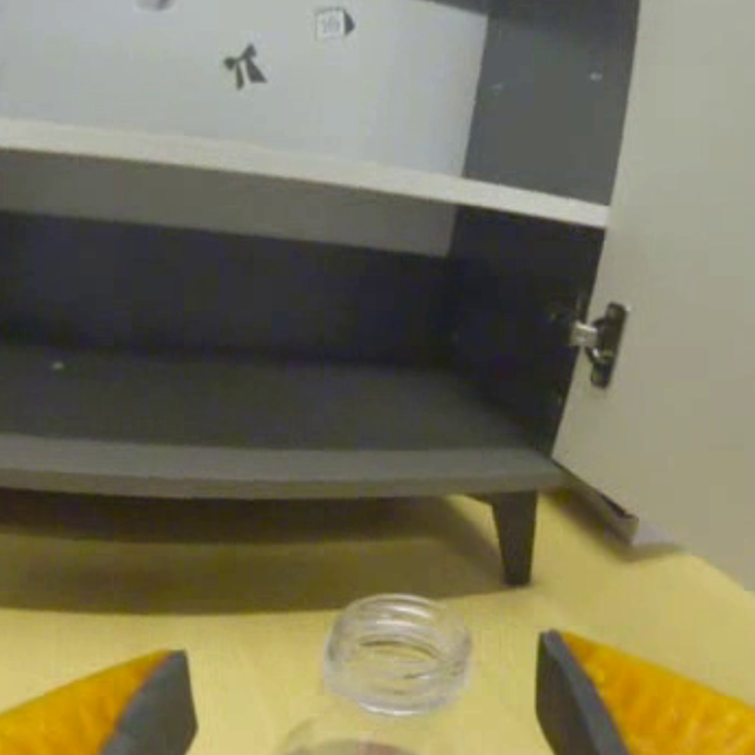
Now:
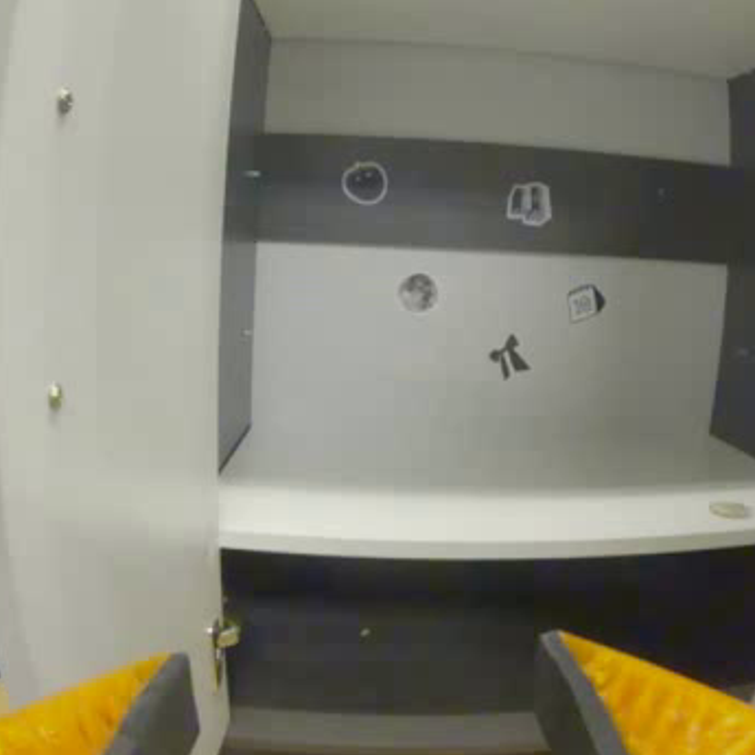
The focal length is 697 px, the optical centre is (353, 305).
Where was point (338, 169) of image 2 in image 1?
out of view
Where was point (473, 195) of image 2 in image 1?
out of view
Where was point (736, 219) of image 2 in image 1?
out of view
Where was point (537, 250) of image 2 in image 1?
out of view
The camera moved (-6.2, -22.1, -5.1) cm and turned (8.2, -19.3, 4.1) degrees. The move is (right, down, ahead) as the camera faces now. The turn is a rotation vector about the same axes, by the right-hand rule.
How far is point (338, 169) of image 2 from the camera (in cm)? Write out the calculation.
In image 1: out of view, so can't triangulate
Depth ≈ 69.3 cm
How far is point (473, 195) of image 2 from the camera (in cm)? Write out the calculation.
In image 1: out of view, so can't triangulate
Depth ≈ 69.6 cm
